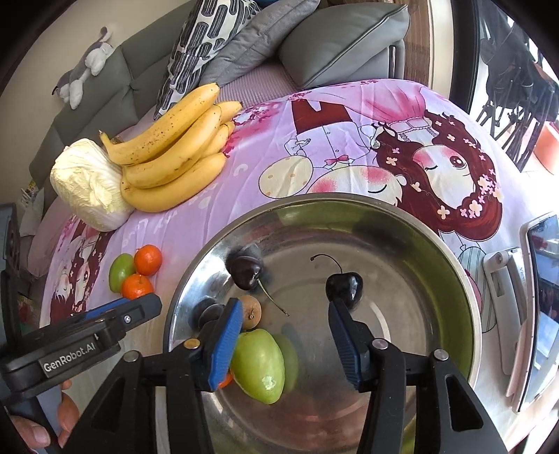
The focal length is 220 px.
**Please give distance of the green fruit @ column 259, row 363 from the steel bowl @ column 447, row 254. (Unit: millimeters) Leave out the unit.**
142

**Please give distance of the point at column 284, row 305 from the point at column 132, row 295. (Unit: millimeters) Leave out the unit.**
161

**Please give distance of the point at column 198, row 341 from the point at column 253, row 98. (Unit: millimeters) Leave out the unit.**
450

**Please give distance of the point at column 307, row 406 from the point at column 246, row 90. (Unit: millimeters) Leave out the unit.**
543

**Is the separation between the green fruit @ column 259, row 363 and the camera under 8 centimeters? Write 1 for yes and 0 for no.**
0

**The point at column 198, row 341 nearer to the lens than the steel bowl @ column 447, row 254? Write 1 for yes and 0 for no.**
1

